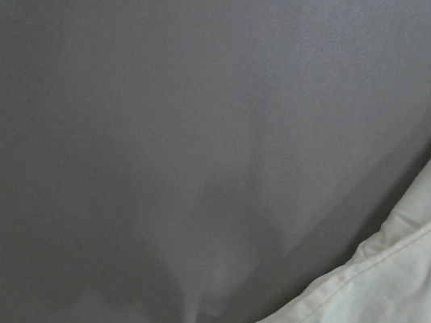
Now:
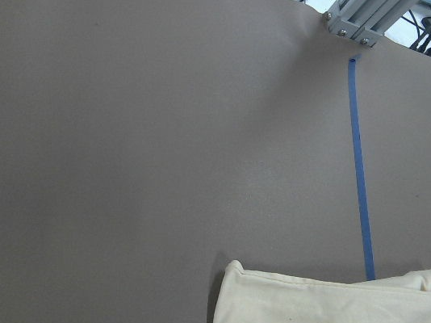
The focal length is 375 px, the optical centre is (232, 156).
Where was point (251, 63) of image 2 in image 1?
out of view
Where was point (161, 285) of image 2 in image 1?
out of view
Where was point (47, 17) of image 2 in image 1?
out of view
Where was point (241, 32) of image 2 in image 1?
out of view
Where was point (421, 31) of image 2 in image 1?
out of view
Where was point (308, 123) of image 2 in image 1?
out of view
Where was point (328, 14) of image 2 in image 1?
out of view
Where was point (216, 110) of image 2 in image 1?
out of view
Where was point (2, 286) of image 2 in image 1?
out of view
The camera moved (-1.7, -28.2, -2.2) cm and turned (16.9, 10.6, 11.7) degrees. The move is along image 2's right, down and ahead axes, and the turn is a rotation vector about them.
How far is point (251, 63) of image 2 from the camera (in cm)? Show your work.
In image 1: out of view, so can't triangulate
Estimated depth ≈ 38.8 cm
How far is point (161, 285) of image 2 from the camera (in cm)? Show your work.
In image 1: out of view, so can't triangulate
Estimated depth ≈ 27.1 cm
